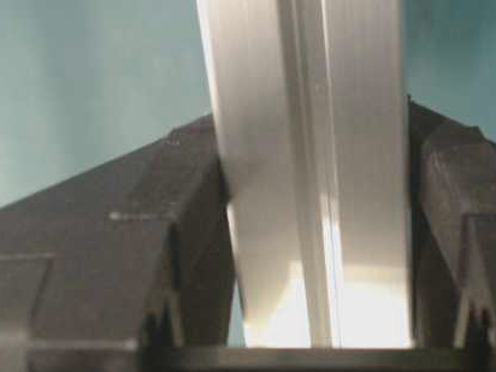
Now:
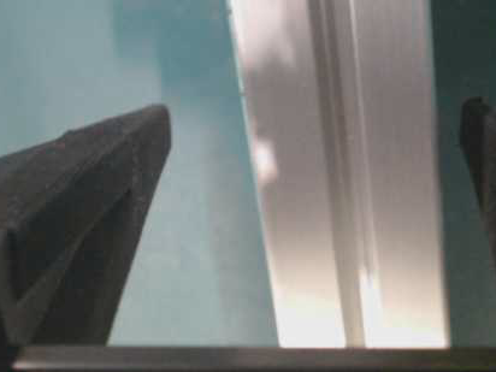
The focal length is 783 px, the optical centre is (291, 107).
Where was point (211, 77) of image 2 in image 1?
out of view
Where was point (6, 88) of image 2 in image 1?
out of view
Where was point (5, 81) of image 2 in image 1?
out of view
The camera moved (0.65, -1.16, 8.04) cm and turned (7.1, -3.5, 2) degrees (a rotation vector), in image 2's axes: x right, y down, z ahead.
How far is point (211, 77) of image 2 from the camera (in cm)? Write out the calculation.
Same point in image 1: out of view, so can't triangulate
Estimated depth ≈ 17.7 cm
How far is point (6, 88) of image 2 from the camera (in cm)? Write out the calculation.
Same point in image 1: out of view, so can't triangulate
Estimated depth ≈ 18.1 cm
